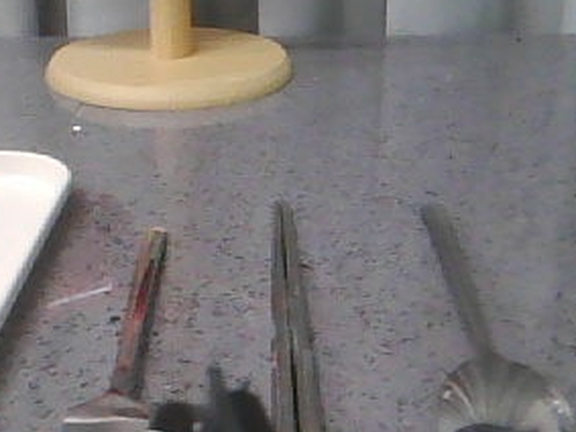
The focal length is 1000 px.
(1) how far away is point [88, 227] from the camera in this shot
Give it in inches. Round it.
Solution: Around 16 inches.
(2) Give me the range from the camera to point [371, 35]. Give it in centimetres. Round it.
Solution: Roughly 71 centimetres from the viewpoint.
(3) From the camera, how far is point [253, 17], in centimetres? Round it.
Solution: 71 centimetres, roughly.
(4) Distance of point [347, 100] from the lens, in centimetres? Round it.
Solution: The camera is 56 centimetres from point [347, 100].
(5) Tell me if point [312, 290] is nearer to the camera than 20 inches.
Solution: yes
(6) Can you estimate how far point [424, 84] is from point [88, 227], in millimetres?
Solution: Roughly 263 millimetres in a straight line.
